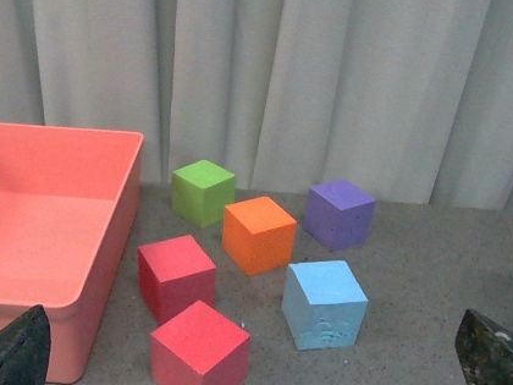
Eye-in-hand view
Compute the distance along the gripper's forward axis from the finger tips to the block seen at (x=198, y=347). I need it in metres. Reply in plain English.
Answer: The gripper's remaining advance to be level with the block seen at (x=198, y=347) is 0.212 metres.
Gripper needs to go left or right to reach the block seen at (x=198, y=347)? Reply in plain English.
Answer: Relative to my fingers, the block seen at (x=198, y=347) is on my left.
